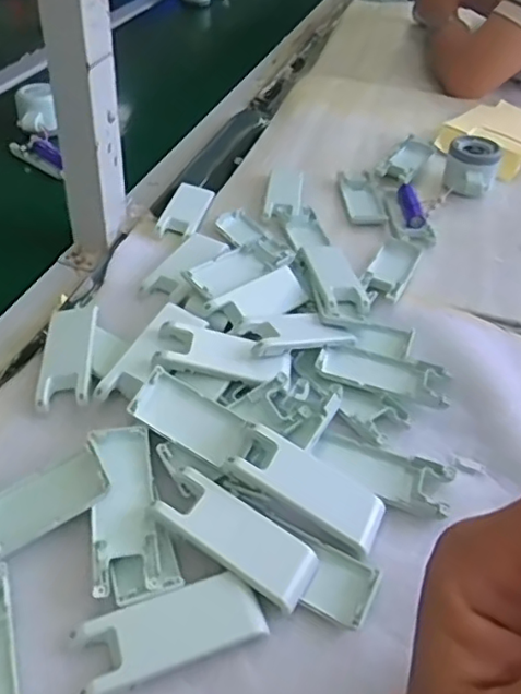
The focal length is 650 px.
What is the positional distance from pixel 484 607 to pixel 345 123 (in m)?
0.764

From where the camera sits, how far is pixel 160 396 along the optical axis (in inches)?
17.90

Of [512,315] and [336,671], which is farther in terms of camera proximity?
[512,315]

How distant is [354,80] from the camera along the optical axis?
955 millimetres

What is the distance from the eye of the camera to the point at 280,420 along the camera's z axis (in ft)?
1.542

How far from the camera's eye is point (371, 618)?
1.316ft

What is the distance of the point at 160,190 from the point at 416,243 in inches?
11.71

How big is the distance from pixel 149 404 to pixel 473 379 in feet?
0.820

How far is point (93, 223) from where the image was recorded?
60.0 centimetres

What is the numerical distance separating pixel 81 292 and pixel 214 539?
270 mm

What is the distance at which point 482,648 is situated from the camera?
14.6cm

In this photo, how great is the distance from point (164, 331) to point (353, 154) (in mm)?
420

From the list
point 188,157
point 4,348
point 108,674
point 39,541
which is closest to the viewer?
point 108,674

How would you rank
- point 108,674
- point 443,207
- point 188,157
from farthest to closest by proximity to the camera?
point 188,157 → point 443,207 → point 108,674

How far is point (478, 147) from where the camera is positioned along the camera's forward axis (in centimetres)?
72.0

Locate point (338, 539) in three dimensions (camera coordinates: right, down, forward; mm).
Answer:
(47, 116, 421)

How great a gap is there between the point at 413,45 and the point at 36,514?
1.009 metres

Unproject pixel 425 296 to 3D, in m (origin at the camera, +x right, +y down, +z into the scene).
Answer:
(0.150, -0.048, 0.592)

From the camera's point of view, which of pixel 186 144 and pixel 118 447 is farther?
pixel 186 144

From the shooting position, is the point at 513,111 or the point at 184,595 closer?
the point at 184,595

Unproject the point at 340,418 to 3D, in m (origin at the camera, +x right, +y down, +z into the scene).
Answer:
(0.059, 0.051, 0.496)

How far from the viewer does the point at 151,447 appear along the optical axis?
446 millimetres

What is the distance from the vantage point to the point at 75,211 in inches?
23.85
